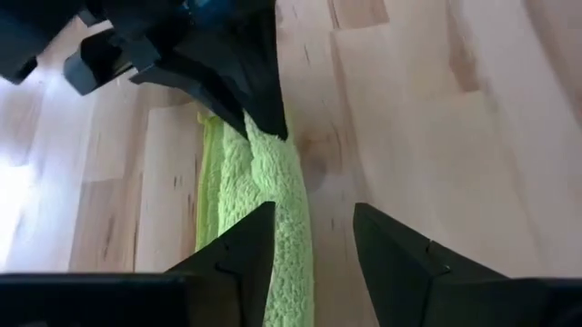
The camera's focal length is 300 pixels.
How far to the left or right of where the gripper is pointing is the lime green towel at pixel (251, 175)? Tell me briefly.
That's 3.3 cm to the left.
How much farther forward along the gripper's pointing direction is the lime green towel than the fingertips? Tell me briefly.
That'd be 5.0 cm.
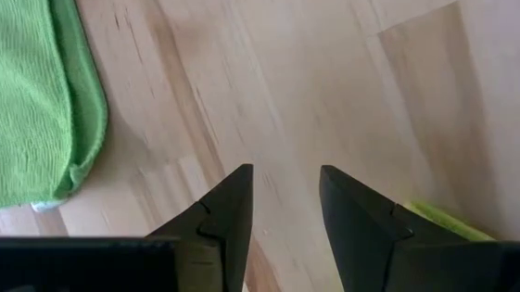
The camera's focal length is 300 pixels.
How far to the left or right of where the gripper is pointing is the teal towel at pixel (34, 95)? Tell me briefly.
That's 13.1 cm to the left.
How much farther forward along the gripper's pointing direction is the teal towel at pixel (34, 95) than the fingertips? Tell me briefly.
That'd be 5.5 cm.
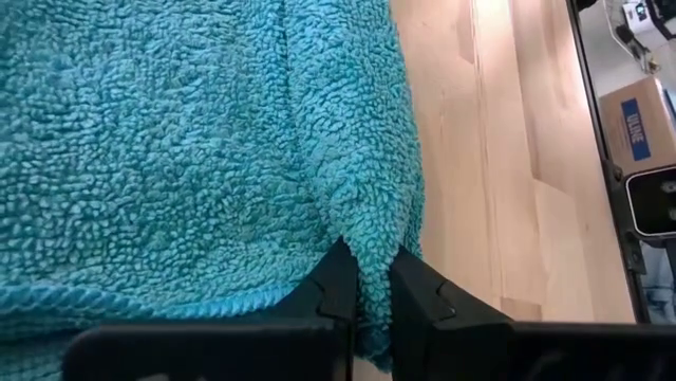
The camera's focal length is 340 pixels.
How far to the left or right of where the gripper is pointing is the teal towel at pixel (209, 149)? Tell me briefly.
That's 4.7 cm to the left.
